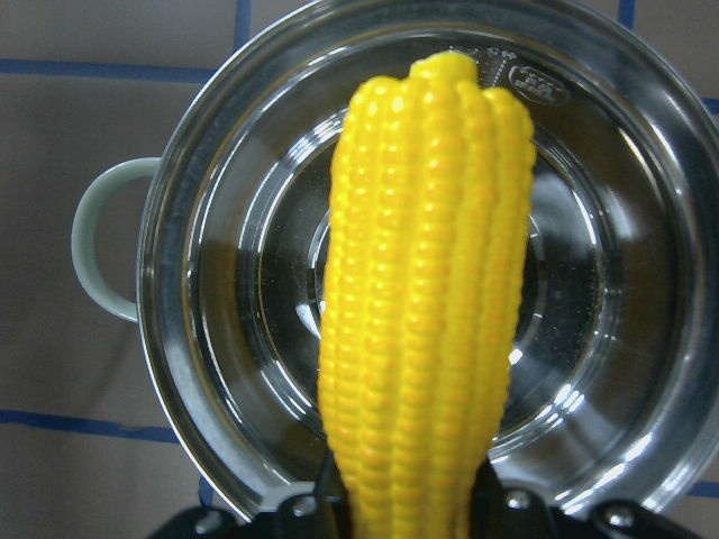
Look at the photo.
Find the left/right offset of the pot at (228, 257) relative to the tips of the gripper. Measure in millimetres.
That's 76 millimetres left.

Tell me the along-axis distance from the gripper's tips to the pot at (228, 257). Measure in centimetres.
9.4 centimetres from the fingertips.

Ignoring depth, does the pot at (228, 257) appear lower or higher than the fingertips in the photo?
In the photo, the pot at (228, 257) appears higher than the fingertips.

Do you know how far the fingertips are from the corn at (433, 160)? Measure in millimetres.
93 millimetres.

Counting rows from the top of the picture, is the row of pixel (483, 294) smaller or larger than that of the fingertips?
The row number is smaller for pixel (483, 294).

